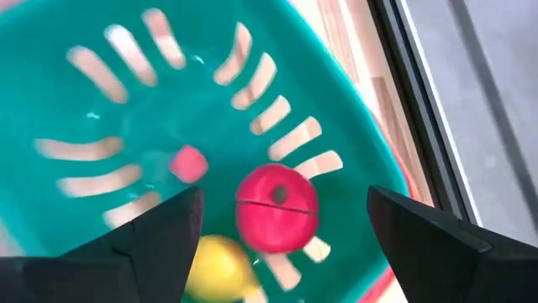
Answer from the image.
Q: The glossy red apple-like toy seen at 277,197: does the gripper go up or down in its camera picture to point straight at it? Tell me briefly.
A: In the picture, down.
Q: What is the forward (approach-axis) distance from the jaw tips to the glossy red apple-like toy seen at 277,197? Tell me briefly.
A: Still 2 in.
